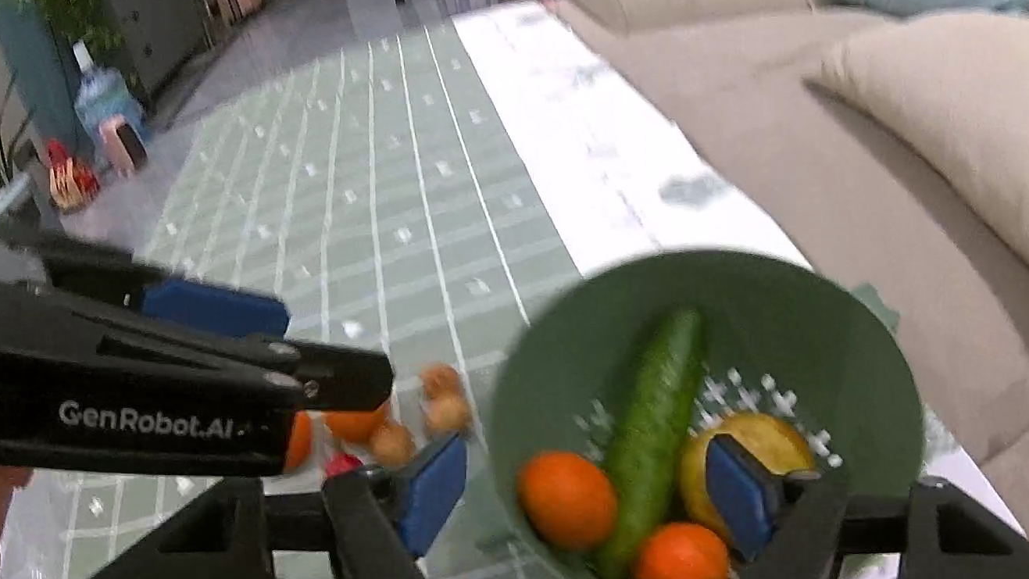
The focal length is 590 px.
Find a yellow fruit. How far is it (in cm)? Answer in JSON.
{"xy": [772, 440], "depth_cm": 24.7}
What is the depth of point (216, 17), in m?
3.219
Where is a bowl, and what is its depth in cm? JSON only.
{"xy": [798, 352], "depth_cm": 31.0}
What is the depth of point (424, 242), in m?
0.476
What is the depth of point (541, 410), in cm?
29.1
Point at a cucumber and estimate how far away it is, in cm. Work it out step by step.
Position in the image: (641, 461)
Opposite edges: (613, 437), (678, 453)
Span in pixels = √((678 − 613)² + (453 − 437)²) = 67 px
Physical span ≈ 3.2 cm
Depth = focal length × physical span / span in pixels = 590 × 3.2 / 67 = 28.2 cm
